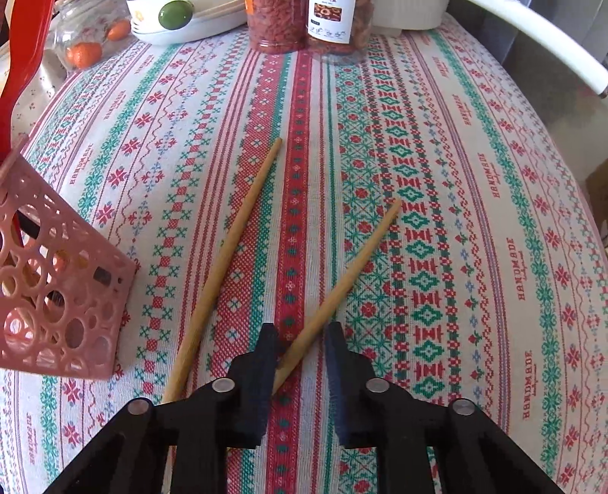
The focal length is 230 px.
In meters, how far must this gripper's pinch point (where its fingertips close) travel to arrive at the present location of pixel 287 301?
0.018

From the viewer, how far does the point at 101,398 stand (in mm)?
107

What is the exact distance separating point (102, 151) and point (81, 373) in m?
0.168

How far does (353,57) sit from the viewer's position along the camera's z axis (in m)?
0.201

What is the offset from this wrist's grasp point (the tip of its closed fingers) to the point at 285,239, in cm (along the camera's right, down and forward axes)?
(-1.1, -4.5, 1.3)

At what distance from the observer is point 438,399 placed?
11.2 centimetres

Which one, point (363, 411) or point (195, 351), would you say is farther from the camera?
point (195, 351)

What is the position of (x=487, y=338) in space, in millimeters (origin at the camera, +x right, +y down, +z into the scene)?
(98, 45, 122)

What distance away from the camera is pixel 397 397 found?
0.230 ft

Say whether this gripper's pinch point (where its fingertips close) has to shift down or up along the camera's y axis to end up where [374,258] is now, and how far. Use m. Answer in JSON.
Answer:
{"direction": "up", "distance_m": 0.035}

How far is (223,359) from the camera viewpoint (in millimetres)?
119

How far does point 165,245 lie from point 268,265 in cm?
5.9

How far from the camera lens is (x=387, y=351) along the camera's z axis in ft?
0.399

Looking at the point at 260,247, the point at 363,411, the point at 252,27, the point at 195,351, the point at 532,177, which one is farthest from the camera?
the point at 252,27

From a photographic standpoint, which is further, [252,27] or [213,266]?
[252,27]

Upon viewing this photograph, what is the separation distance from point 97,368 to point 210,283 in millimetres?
75

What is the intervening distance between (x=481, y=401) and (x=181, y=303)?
0.535 feet

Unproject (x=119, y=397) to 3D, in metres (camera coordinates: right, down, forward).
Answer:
(-0.097, 0.074, 0.109)

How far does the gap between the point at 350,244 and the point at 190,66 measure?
22.8 cm

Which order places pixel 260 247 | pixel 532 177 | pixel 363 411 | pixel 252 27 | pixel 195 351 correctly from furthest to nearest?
pixel 252 27 → pixel 532 177 → pixel 260 247 → pixel 195 351 → pixel 363 411

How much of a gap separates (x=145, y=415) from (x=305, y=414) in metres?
0.073

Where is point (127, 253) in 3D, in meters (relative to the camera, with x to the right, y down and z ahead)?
(-0.103, -0.001, 0.138)

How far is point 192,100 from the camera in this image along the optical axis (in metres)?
0.184

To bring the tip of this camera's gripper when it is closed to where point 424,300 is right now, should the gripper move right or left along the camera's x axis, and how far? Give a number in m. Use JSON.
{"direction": "right", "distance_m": 0.059}

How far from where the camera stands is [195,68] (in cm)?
20.2

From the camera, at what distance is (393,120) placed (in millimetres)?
179
